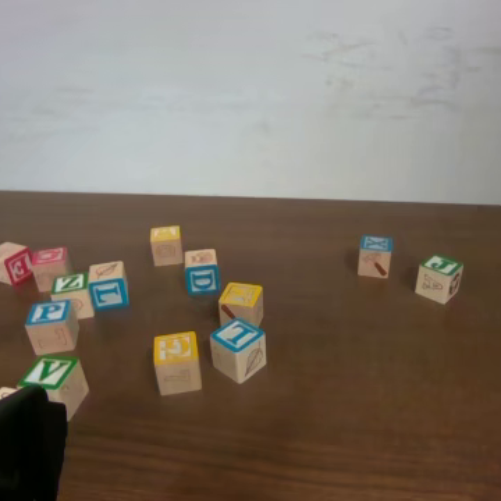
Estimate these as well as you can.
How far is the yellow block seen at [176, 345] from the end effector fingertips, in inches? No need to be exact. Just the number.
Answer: 10
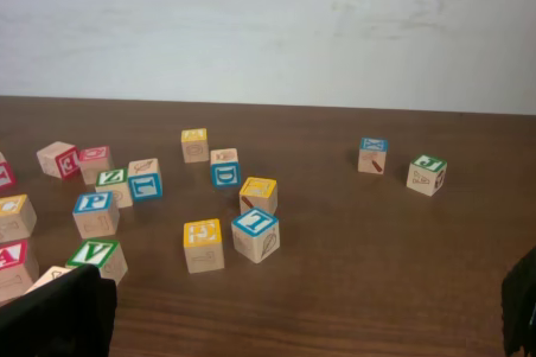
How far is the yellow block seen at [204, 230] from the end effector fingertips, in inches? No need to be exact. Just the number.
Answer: 10
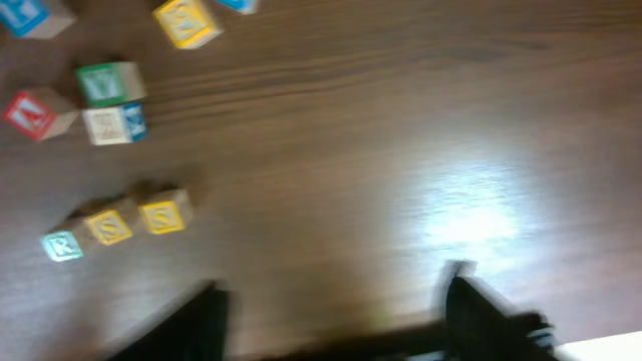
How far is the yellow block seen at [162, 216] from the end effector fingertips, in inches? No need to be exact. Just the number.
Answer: 10
